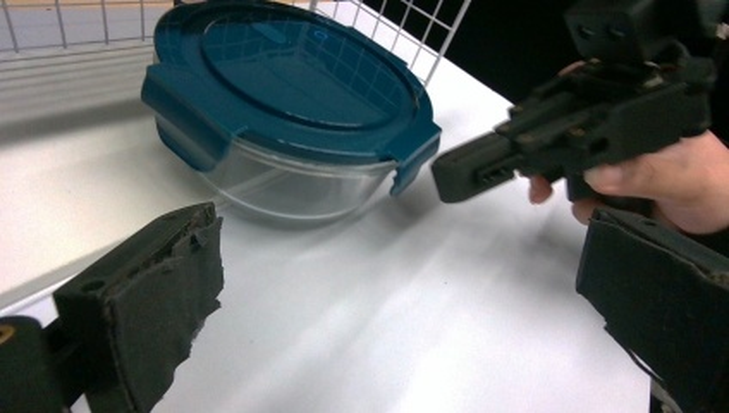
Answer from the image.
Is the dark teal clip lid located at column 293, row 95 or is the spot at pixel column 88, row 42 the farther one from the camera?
the spot at pixel column 88, row 42

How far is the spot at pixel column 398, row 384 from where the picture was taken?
18.6 cm

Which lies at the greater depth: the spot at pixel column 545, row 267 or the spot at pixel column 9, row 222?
the spot at pixel column 545, row 267

